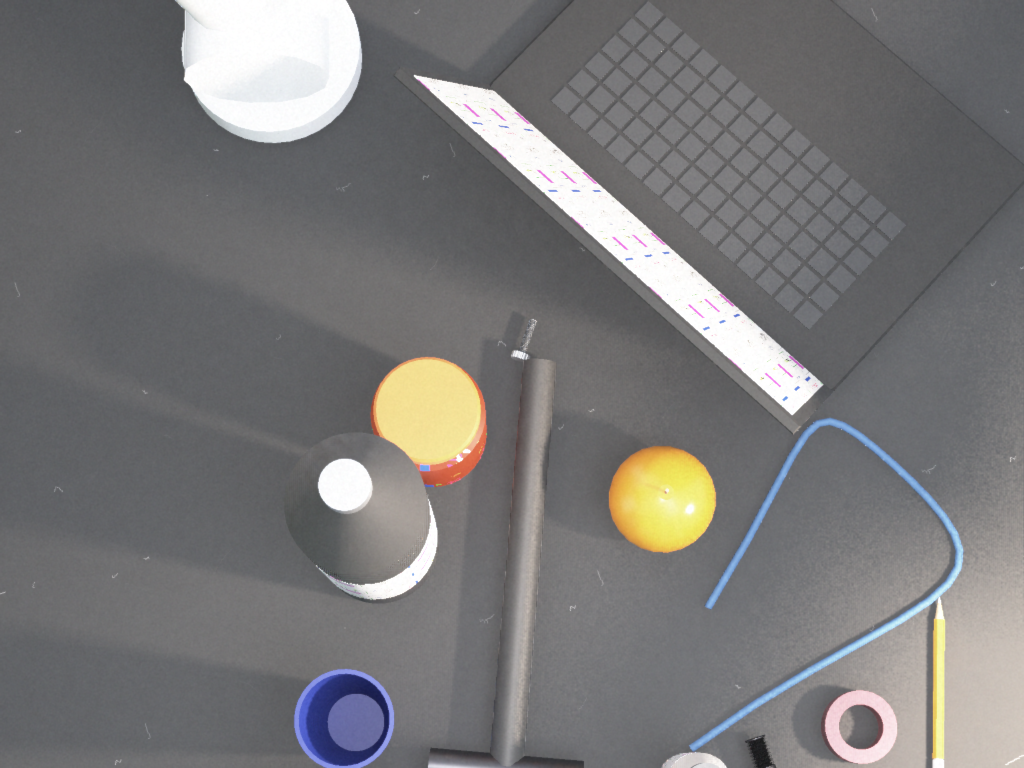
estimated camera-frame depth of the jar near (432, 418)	4.3 feet
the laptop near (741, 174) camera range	4.7 feet
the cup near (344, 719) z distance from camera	4.5 feet
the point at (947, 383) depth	4.7 feet
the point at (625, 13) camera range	4.8 feet
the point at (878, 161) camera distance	4.7 feet
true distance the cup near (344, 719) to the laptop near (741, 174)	1.7 feet
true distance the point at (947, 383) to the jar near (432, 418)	1.3 feet
